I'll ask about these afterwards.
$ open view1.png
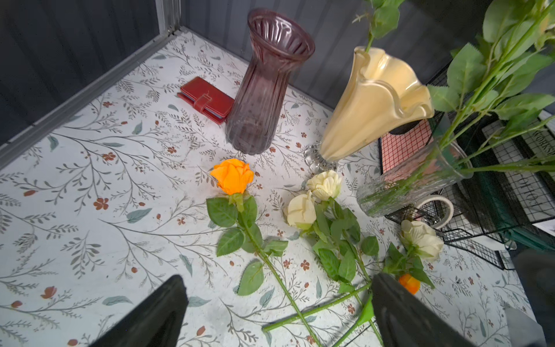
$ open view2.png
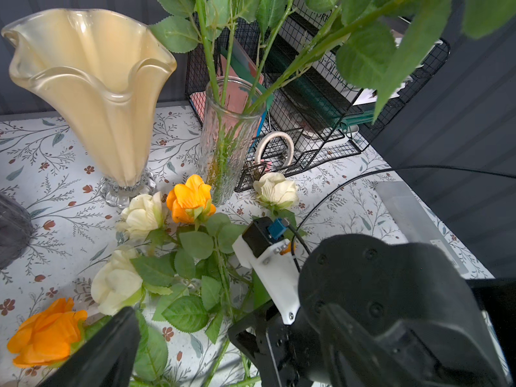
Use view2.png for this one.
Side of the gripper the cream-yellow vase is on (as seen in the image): left
